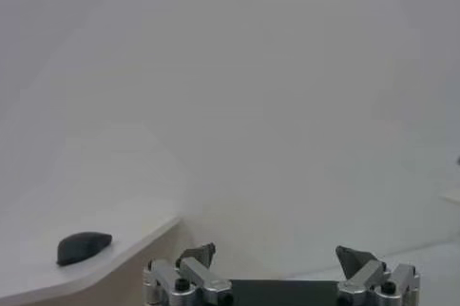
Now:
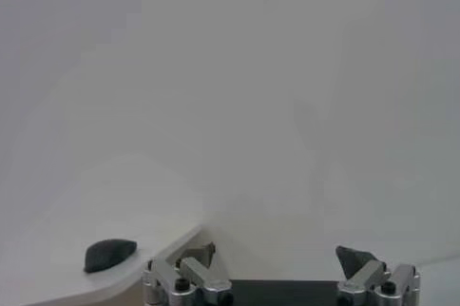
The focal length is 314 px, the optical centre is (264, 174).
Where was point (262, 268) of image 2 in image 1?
[239, 259]
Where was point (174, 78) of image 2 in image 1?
[149, 69]
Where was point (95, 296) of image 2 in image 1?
[67, 288]
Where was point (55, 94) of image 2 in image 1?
[25, 83]
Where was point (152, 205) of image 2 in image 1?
[128, 198]
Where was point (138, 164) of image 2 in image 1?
[113, 156]
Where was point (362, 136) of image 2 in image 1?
[336, 130]
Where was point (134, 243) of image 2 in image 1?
[109, 236]
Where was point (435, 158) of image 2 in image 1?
[405, 152]
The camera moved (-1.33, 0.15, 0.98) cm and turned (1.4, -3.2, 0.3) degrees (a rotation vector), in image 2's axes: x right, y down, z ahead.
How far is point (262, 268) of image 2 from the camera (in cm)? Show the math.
In image 1: (239, 259)
Lens distortion: small
Without the rotation = (239, 259) rotated by (-1.4, 3.2, -0.3) degrees = (257, 267)
Shift in x = 257 - 262 = -5 px, too small to triangulate
Depth: about 70.4 cm
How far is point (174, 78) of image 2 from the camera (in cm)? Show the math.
In image 1: (149, 69)
Lens distortion: small
Without the rotation = (149, 69) rotated by (-1.4, 3.2, -0.3) degrees = (169, 80)
Shift in x = 169 - 174 = -5 px, too small to triangulate
Depth: about 64.1 cm
